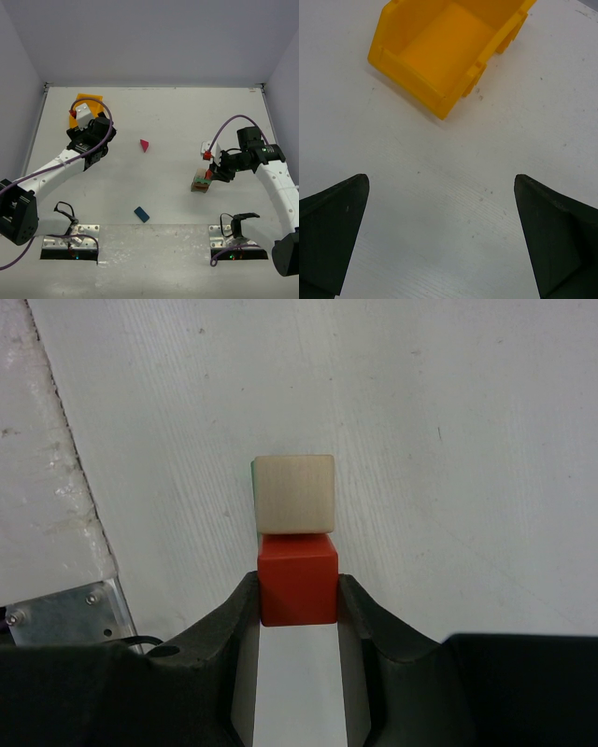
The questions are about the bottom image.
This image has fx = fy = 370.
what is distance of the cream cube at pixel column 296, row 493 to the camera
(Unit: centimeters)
13.9 cm.

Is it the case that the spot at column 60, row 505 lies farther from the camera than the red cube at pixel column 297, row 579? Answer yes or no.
Yes.

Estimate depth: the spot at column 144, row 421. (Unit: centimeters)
27.1 cm.

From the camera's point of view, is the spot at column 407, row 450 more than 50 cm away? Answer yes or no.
No.

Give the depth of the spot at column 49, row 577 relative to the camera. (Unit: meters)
0.274 m.

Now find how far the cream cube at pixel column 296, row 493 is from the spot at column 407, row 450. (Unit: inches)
6.8 in.

